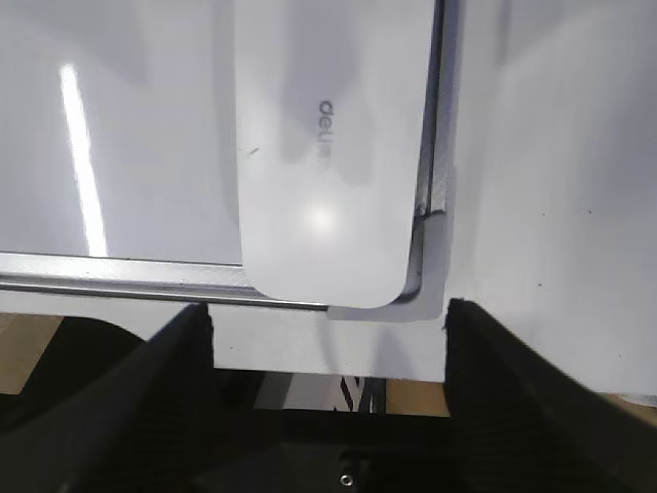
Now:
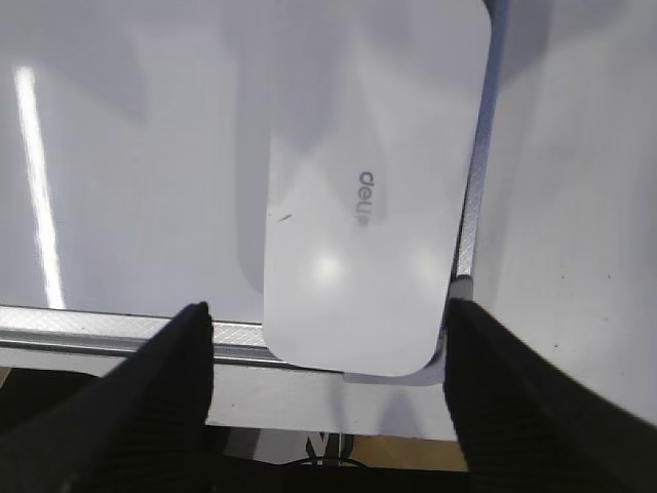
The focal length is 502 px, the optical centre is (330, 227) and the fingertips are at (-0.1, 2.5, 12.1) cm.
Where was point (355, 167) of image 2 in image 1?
[314, 98]
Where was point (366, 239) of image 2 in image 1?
[331, 170]
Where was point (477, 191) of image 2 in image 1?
[446, 125]
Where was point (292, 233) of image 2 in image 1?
[261, 169]
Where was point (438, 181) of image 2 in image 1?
[394, 108]
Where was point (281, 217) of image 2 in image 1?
[250, 150]
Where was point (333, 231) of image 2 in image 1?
[298, 164]
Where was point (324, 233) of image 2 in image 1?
[291, 167]
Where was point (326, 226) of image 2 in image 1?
[292, 159]
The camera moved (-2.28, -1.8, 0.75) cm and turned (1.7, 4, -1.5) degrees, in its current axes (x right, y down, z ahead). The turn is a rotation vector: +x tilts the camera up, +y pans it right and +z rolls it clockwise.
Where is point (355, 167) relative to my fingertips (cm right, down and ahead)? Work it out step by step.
Same point in image 1: (314, 98)
Lens distortion: small
Corrected for the turn = (314, 98) rotated by (-1.7, -4, 1.5) degrees = (282, 112)
Shift in x = 282 - 355 = -73 px
Pixels from centre = 282 - 330 = -48 px
Depth = (focal length * move right - pixels from centre * move ahead) / shift = (502 * (-2.28) - (-48) * 0.75) / (-73) = (-1144.56 - (-36)) / (-73) = -1108.56 / (-73) = 15.2 cm
Right of the camera = (x - centre x) * depth / focal length = (355 - 330) * 15.2 / 502 = 0.8 cm
Down from the camera = (y - centre y) * depth / focal length = (167 - 227) * 15.2 / 502 = -1.8 cm
From the fingertips = (right, down, depth) - fingertips = (0.8, -1.8, 15.2) - (-0.1, 2.5, 12.1) = (0.9, -4.3, 3.1) cm
Between the fingers? no
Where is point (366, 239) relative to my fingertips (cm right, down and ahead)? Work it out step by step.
Same point in image 1: (331, 170)
Lens distortion: small
Corrected for the turn = (331, 170) rotated by (-1.7, -4, 1.5) degrees = (297, 185)
Shift in x = 297 - 366 = -69 px
Pixels from centre = 297 - 330 = -33 px
Depth = (focal length * move right - pixels from centre * move ahead) / shift = (502 * (-2.28) - (-33) * 0.75) / (-69) = (-1144.56 - (-24.75)) / (-69) = -1119.81 / (-69) = 16.2 cm
Right of the camera = (x - centre x) * depth / focal length = (366 - 330) * 16.2 / 502 = 1.2 cm
Down from the camera = (y - centre y) * depth / focal length = (239 - 227) * 16.2 / 502 = 0.4 cm
From the fingertips = (right, down, depth) - fingertips = (1.2, 0.4, 16.2) - (-0.1, 2.5, 12.1) = (1.3, -2.1, 4.1) cm
Between the fingers? no
